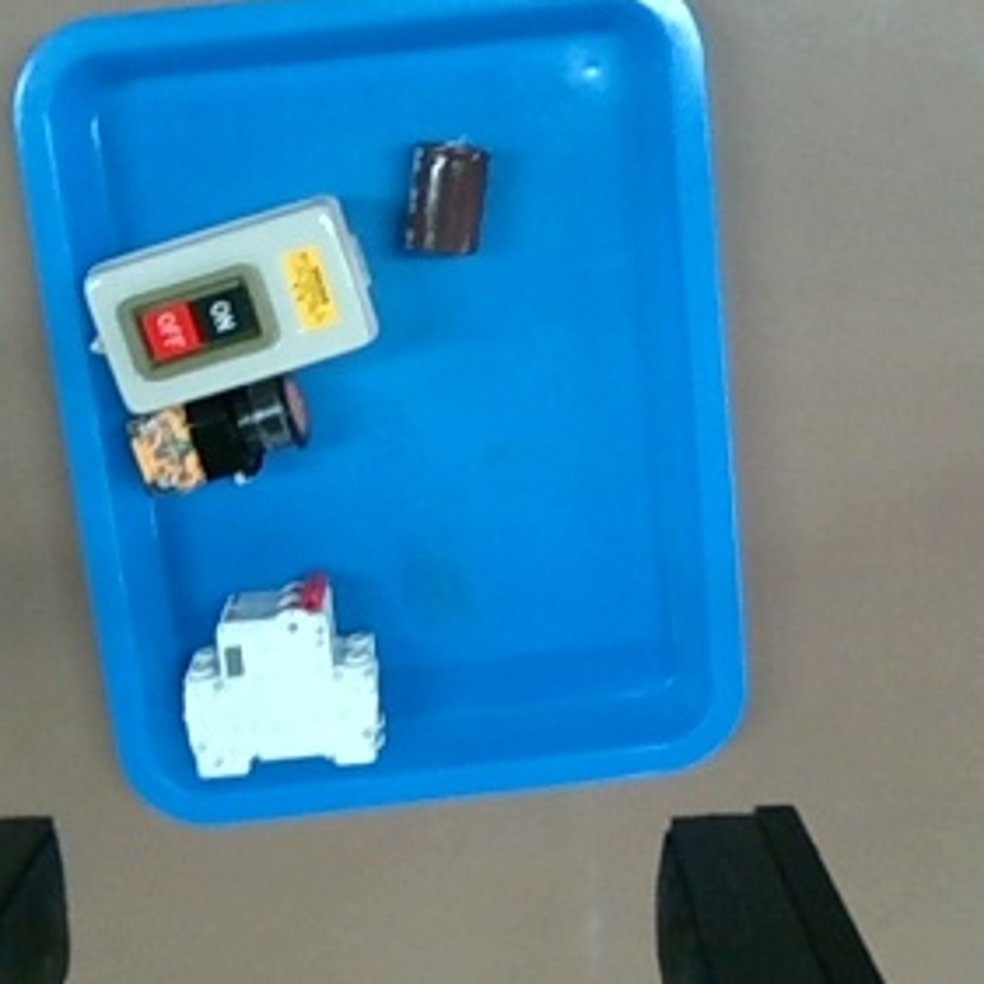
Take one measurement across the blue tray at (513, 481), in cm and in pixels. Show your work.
Real size ≈ 26.2 cm
Edge pixels: (64, 430), (722, 359)
Size in pixels = √((722 - 64)² + (430 - 359)²) = 662 px
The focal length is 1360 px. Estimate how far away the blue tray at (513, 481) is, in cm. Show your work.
Distance from the camera = focal length · real size / size in pixels = 1360 · 26.2 / 662 = 53.8 cm
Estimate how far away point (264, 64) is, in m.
0.538
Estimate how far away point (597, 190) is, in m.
0.554
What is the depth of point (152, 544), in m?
0.566
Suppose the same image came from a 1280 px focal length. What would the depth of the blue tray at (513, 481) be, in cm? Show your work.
Distance from the camera = focal length · real size / size in pixels = 1280 · 26.2 / 662 = 50.7 cm
